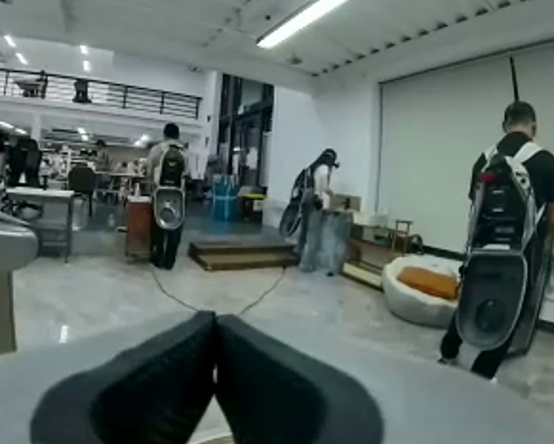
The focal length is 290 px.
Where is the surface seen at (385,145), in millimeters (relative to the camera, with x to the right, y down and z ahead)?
(1540, -1015, 3923)

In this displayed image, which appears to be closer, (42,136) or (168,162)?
(168,162)

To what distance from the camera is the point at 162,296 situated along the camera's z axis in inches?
99.03

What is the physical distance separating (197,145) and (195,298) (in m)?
4.17

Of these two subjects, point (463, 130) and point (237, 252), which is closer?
point (463, 130)

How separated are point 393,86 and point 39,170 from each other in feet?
17.72

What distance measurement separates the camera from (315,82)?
4638 millimetres

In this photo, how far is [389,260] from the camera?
11.631 feet

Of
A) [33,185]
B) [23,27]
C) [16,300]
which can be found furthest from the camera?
[33,185]

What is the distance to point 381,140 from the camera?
3964 millimetres

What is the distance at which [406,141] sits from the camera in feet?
12.05

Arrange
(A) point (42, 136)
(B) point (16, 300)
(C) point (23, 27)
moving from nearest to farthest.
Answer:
(B) point (16, 300) < (C) point (23, 27) < (A) point (42, 136)

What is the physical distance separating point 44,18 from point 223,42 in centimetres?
241.6

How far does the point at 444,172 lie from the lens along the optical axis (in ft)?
10.81

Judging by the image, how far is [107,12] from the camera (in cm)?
237.4

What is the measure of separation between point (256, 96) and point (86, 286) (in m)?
4.91

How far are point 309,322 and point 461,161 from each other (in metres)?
2.46

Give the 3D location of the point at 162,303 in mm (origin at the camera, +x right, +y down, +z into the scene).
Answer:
(-966, 746, 2372)

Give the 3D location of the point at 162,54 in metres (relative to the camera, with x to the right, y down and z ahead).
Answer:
(-1.486, -2.265, 3.229)

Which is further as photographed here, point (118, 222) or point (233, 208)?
point (233, 208)

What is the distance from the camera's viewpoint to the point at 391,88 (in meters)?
3.76

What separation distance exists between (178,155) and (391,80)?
3.10 meters

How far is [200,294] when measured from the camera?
273.0cm
